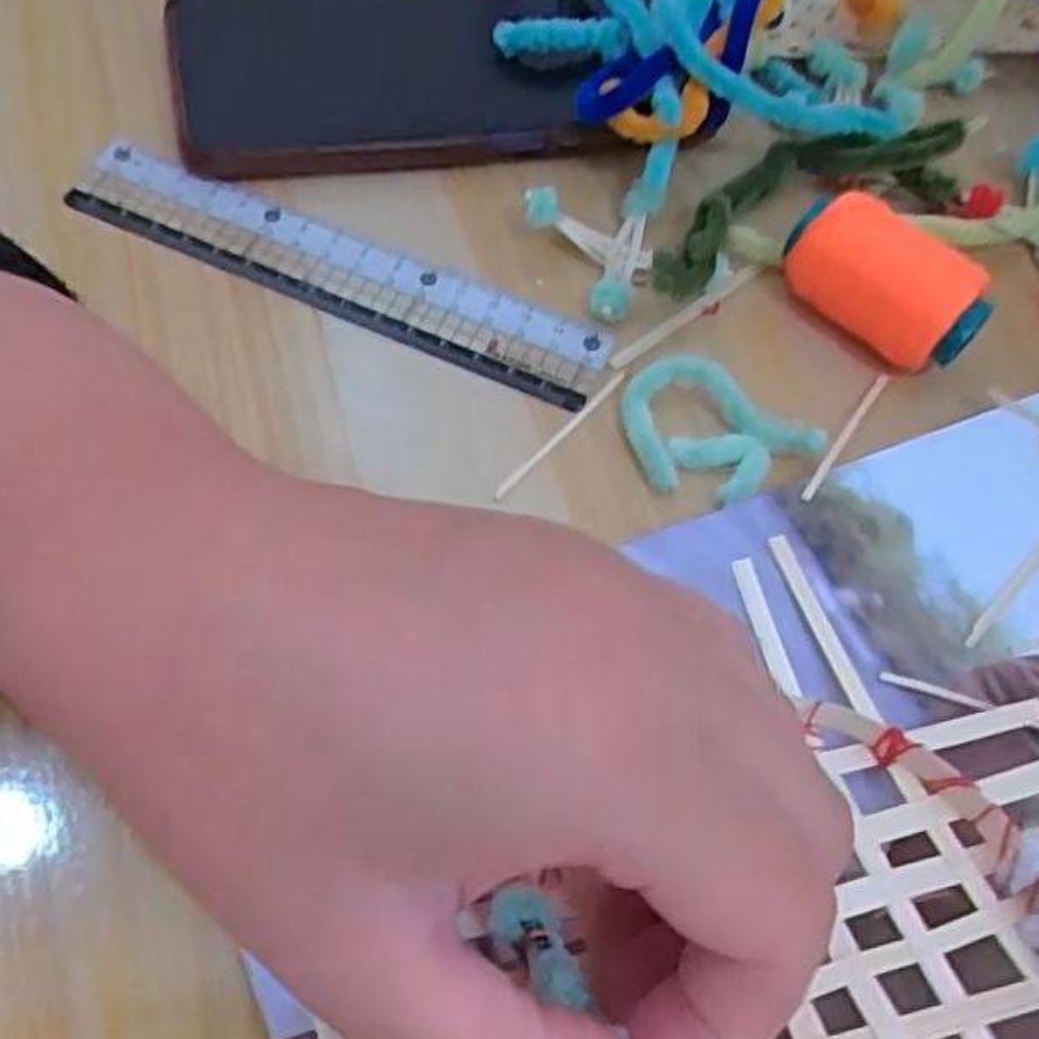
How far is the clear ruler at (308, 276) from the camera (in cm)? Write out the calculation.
Edges: (89, 170), (600, 379)
Physical span ≈ 15.5 cm
Span in the image = sqrt((600 - 89)^2 + (379 - 170)^2) = 552 px
Focal length ≈ 980 px
Depth = focal length * physical span / span in the image = 980 * 15.5 / 552 = 27.5 cm
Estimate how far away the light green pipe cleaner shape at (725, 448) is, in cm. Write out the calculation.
Edges: (623, 434), (824, 434)
Physical span ≈ 5.2 cm
Span in the image = 824 - 623 = 201 px
Depth = focal length * physical span / span in the image = 980 * 5.2 / 201 = 25.4 cm
